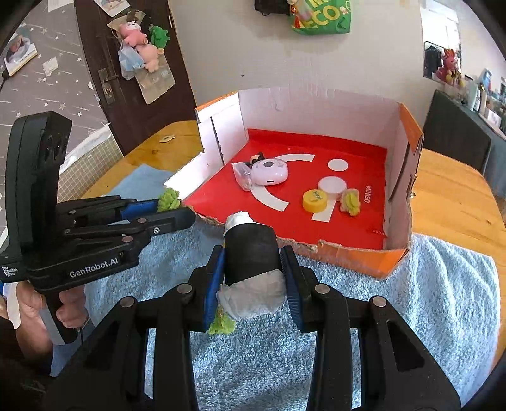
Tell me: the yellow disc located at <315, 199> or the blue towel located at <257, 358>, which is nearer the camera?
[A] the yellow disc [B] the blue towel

[B]

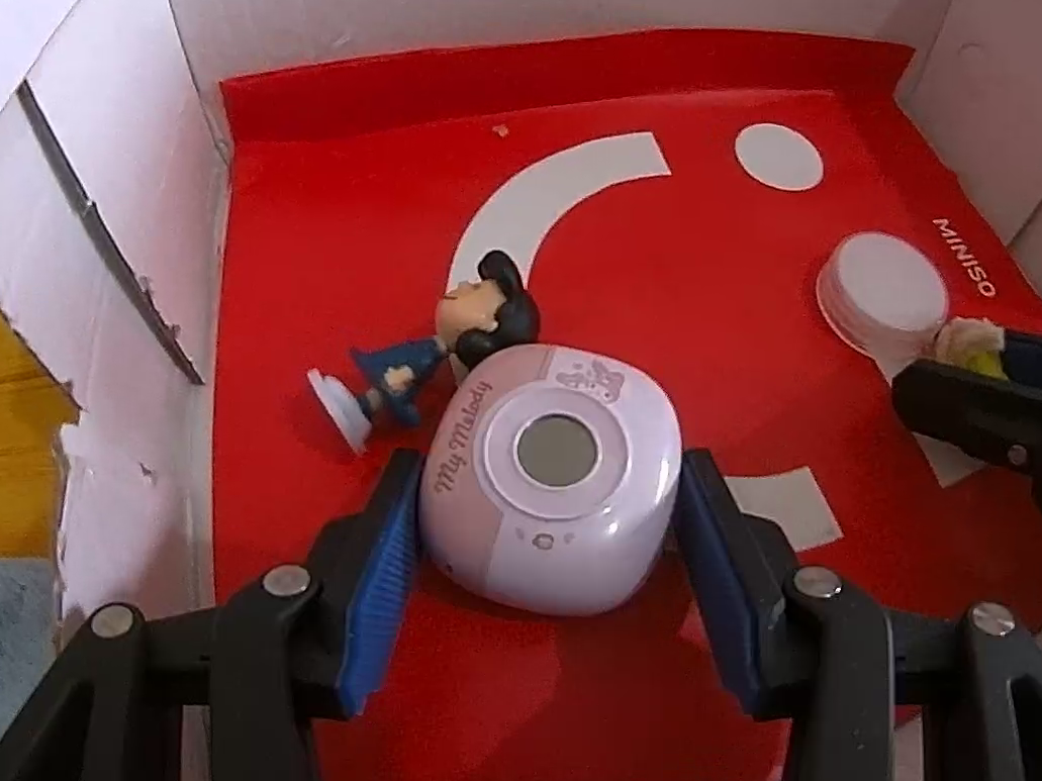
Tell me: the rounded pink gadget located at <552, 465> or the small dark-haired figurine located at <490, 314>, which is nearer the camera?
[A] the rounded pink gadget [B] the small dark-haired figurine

[A]

